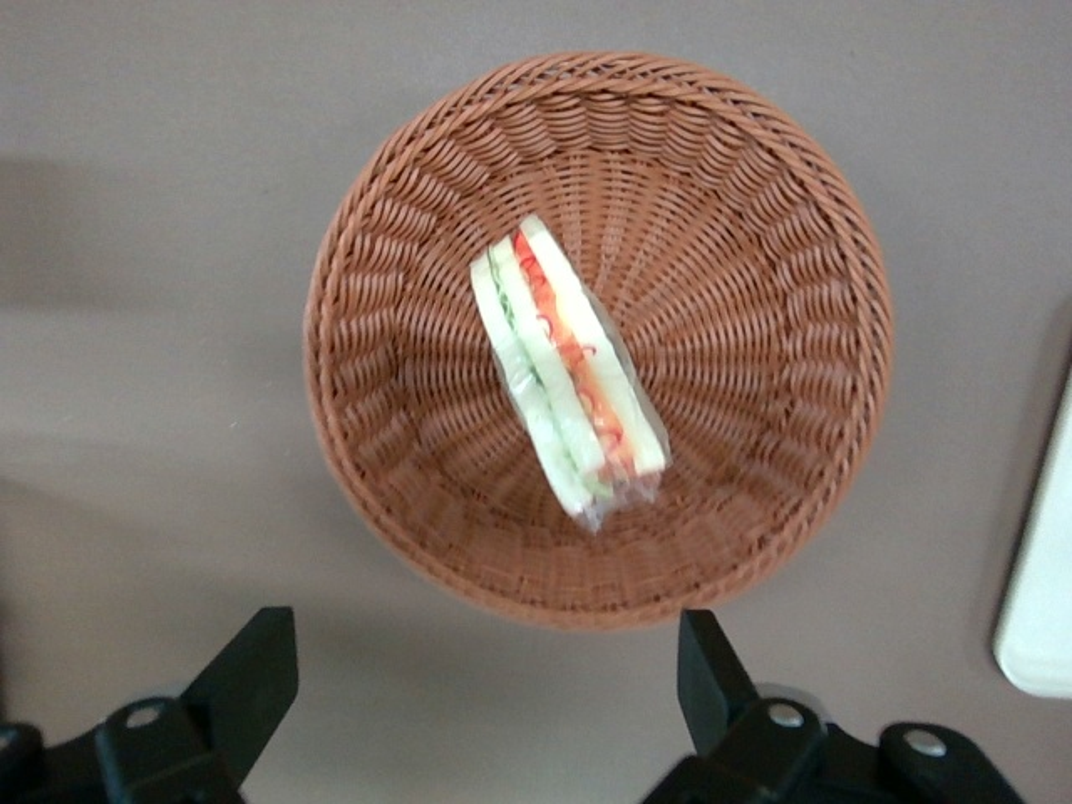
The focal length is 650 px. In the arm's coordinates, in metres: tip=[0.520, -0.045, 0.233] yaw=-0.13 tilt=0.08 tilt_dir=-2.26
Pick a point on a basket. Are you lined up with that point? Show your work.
Basket: at (404, 486)
Where the gripper would land: (534, 408)
Error right in the image ≈ -0.073 m
Error up in the image ≈ -0.039 m
Image right, in the arm's axes = (cos(yaw), sin(yaw)) = (cos(-0.13), sin(-0.13)) = (0.992, -0.130)
Image up, in the arm's axes = (-sin(yaw), cos(yaw)) = (0.130, 0.992)
Move = error right * image right + error up * image up = -0.073 * (0.992, -0.130) + (-0.039) * (0.130, 0.992) = (-0.077, -0.029) m
Goal = tip + move = (0.520, -0.045) + (-0.077, -0.029) = (0.443, -0.074) m
Length of the move = sqrt((-0.077)^2 + (-0.029)^2) = 0.082 m
Lined up (within 0.02 m)? 0.082 >= 0.02, so no
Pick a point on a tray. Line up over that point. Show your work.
Tray: at (1047, 605)
Where the gripper would land: (534, 408)
Error right in the image ≈ 0.323 m
Error up in the image ≈ -0.129 m
Image right, in the arm's axes = (cos(yaw), sin(yaw)) = (cos(-0.13), sin(-0.13)) = (0.992, -0.130)
Image up, in the arm's axes = (-sin(yaw), cos(yaw)) = (0.130, 0.992)
Move = error right * image right + error up * image up = 0.323 * (0.992, -0.130) + (-0.129) * (0.130, 0.992) = (0.304, -0.170) m
Goal = tip + move = (0.520, -0.045) + (0.304, -0.170) = (0.824, -0.215) m
Length of the move = sqrt(0.304^2 + (-0.170)^2) = 0.348 m
Lined up already (within 0.02 m)? 0.348 >= 0.02, so no
